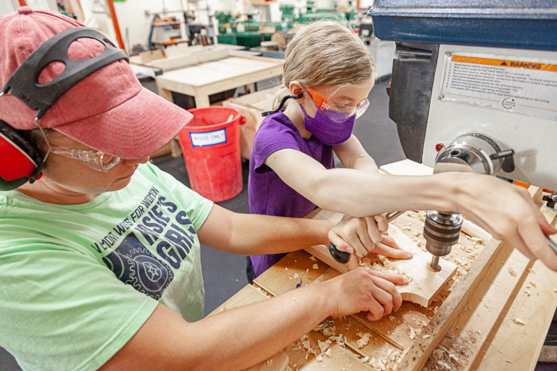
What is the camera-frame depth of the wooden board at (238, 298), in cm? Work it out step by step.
Edges: (207, 315), (270, 296)
Real size across the view ≈ 19.5 cm
Size in the image = √((270 - 207)² + (315 - 296)²) = 66 px
Focal length ≈ 320 px
Distance from the camera = focal length · real size / size in the image = 320 · 19.5 / 66 = 94.5 cm
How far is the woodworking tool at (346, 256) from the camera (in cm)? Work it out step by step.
Edges: (329, 251), (404, 212)
Real size across the view ≈ 22.8 cm
Size in the image = √((404 - 329)² + (251 - 212)²) = 85 px
Distance from the camera = focal length · real size / size in the image = 320 · 22.8 / 85 = 85.8 cm
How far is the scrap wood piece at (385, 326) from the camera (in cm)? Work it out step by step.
Edges: (325, 271), (420, 333)
Real size across the view ≈ 30.7 cm
Size in the image = √((420 - 325)² + (333 - 271)²) = 113 px
Distance from the camera = focal length · real size / size in the image = 320 · 30.7 / 113 = 86.9 cm
